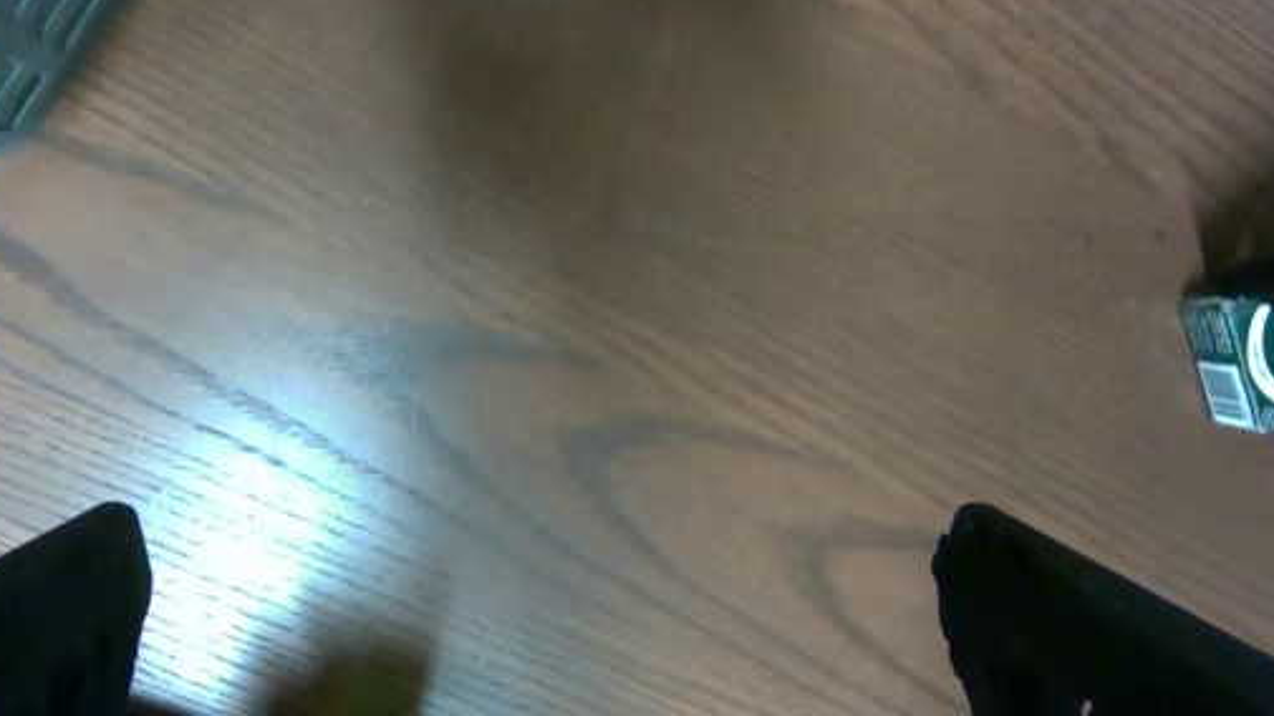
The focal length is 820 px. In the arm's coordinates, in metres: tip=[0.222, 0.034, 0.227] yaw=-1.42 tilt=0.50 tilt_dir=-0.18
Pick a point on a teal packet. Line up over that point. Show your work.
Teal packet: pixel (1255, 313)
Going straight down, the gripper lands at: (429, 352)
Gap right in the image ≈ 0.349 m
Gap up in the image ≈ 0.019 m
Image right, in the arm's axes = (cos(yaw), sin(yaw)) = (cos(-1.42), sin(-1.42)) = (0.150, -0.989)
Image up, in the arm's axes = (-sin(yaw), cos(yaw)) = (0.989, 0.150)
Move = gap right × image right + gap up × image up = 0.349 × (0.150, -0.989) + 0.019 × (0.989, 0.150) = (0.071, -0.342) m
New position = tip + move = (0.222, 0.034) + (0.071, -0.342) = (0.293, -0.308) m
Distance to move = √(0.071² + (-0.342)²) = 0.349 m
Already lined up (within 0.02 m)? 0.349 ≥ 0.02, so no
